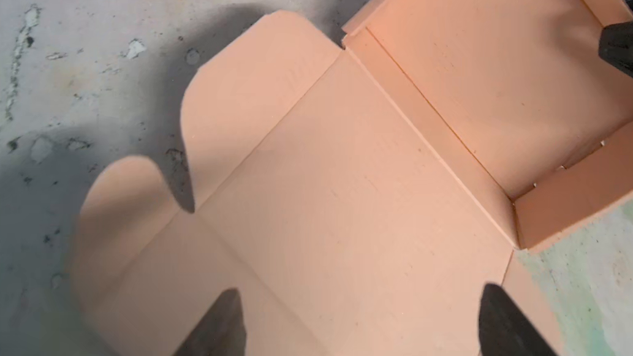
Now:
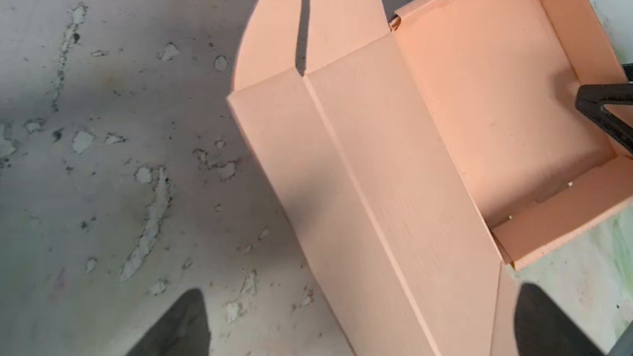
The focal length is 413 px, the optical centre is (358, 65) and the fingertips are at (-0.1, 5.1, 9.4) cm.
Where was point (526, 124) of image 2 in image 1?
[537, 88]
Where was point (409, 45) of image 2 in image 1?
[384, 35]
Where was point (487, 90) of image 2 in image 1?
[490, 61]
